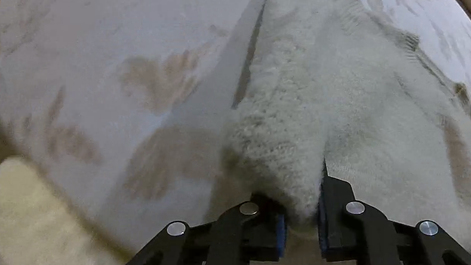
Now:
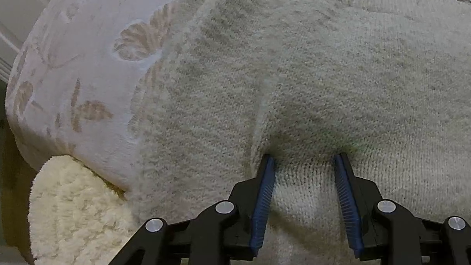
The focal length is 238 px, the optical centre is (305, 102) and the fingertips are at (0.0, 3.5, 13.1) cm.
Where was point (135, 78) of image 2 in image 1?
[136, 135]
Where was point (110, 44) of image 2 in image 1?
[110, 64]
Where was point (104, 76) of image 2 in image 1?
[97, 108]
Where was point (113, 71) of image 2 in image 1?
[110, 106]
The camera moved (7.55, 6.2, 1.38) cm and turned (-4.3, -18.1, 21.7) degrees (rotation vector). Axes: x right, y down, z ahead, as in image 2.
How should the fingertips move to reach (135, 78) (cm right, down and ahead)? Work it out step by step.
In image 1: (136, 135)
Lens distortion: too large to triangulate
Depth by eye ~ 14.8 cm
Right of the camera ~ -13.0 cm
Down from the camera ~ -1.9 cm
Offset = (right, down, depth) - fingertips = (-13.0, -1.9, 14.8) - (0.0, 3.5, 13.1) = (-13.0, -5.4, 1.7) cm
Is that point where the fingertips would close? no
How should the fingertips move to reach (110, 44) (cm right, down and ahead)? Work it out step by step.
In image 1: (110, 64)
Lens distortion: too large to triangulate
Depth by eye ~ 15.8 cm
Right of the camera ~ -17.8 cm
Down from the camera ~ -5.3 cm
Offset = (right, down, depth) - fingertips = (-17.8, -5.3, 15.8) - (0.0, 3.5, 13.1) = (-17.8, -8.8, 2.7) cm
Is that point where the fingertips would close? no
